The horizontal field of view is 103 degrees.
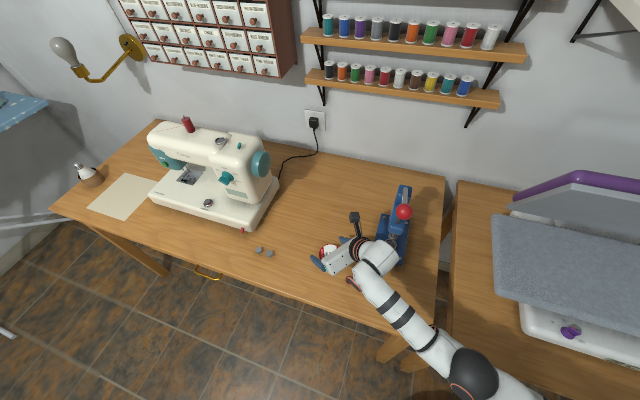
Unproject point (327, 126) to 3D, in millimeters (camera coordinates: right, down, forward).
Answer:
(30, -292, 1014)

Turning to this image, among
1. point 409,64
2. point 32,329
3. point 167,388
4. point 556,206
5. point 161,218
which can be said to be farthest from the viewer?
point 32,329

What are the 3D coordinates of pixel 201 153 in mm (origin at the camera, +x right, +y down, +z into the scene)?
(-352, -138, 759)

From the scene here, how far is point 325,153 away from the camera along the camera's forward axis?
1119mm

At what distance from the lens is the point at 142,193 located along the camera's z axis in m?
1.029

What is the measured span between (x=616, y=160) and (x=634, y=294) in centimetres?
38.6

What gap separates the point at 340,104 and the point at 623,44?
69.3cm

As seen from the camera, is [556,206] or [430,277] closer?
[556,206]

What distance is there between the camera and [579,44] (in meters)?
0.588

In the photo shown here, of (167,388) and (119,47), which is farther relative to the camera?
(167,388)

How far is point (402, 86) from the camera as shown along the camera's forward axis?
0.743 meters

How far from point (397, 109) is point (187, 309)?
1.527 metres

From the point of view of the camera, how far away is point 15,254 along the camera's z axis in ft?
5.619

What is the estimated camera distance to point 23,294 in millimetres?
1590

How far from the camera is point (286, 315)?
143.6cm

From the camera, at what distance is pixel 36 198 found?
175.1 cm

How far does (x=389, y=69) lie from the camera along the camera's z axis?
725mm

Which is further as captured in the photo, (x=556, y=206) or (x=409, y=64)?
(x=409, y=64)

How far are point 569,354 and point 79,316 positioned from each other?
7.262ft

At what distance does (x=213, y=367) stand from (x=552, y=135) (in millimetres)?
1703

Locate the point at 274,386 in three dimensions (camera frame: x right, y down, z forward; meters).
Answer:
(-0.221, 0.905, 1.240)

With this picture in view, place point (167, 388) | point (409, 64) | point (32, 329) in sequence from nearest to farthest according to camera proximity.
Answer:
point (409, 64) → point (167, 388) → point (32, 329)

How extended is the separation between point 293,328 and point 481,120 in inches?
50.94
